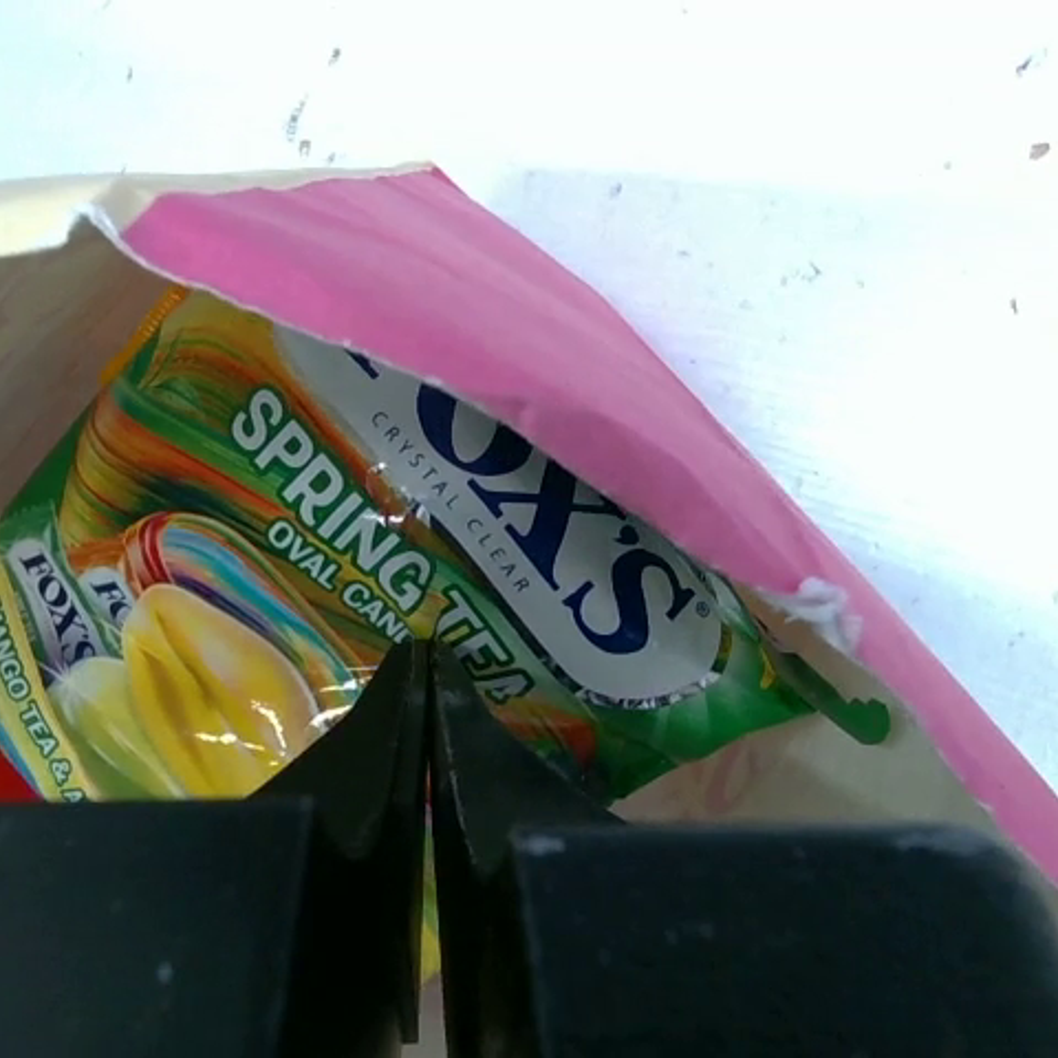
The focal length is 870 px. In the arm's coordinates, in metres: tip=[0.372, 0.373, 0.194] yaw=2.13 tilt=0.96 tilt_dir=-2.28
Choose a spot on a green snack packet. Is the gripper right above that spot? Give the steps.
Green snack packet: pixel (459, 552)
Going straight down, the gripper lands at: (423, 646)
Error right in the image: about 0.009 m
Error up in the image: about 0.016 m
Image right, in the arm's axes = (cos(yaw), sin(yaw)) = (cos(2.13), sin(2.13)) = (-0.531, 0.848)
Image up, in the arm's axes = (-sin(yaw), cos(yaw)) = (-0.848, -0.531)
Move = error right * image right + error up * image up = 0.009 * (-0.531, 0.848) + 0.016 * (-0.848, -0.531) = (-0.018, -0.001) m
Target = tip + move = (0.372, 0.373) + (-0.018, -0.001) = (0.354, 0.372) m
Length of the move = sqrt((-0.018)^2 + (-0.001)^2) = 0.018 m
Lined up (within 0.02 m)? 0.018 < 0.02, so yes
